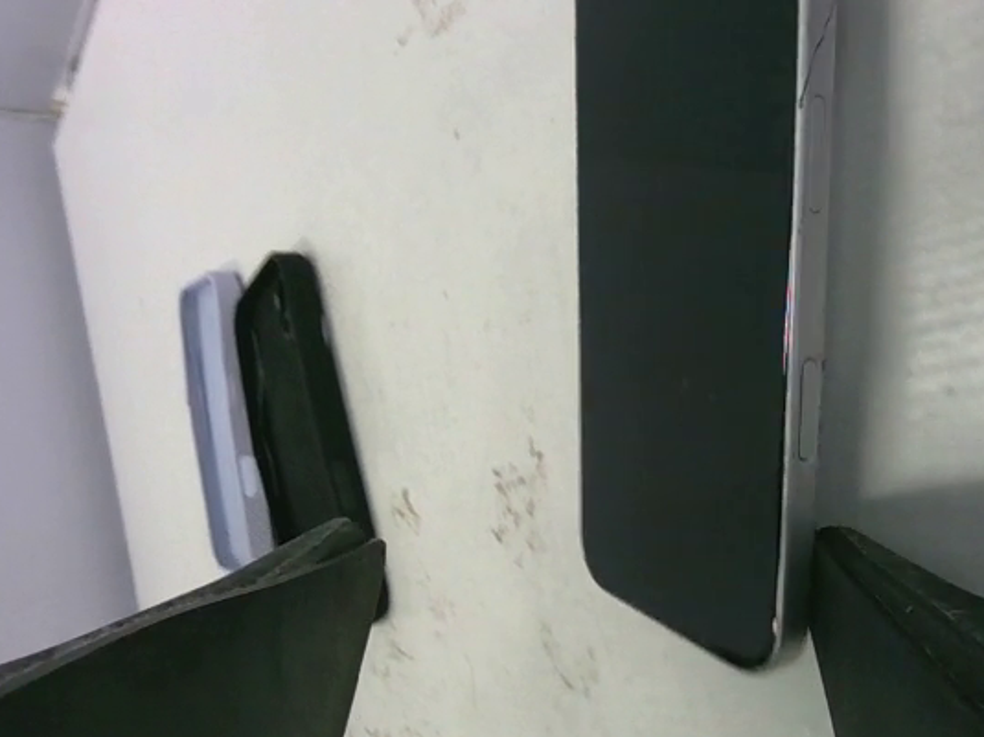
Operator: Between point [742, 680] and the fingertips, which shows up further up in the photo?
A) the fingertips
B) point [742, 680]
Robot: A
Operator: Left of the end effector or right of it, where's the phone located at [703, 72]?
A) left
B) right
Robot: B
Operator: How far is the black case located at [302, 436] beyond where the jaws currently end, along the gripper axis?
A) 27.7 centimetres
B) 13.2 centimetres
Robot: B
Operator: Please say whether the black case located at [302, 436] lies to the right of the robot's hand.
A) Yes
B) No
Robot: B
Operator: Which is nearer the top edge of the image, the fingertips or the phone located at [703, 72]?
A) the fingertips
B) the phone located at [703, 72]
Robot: B
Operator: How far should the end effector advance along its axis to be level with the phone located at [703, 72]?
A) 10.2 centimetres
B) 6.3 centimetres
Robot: B
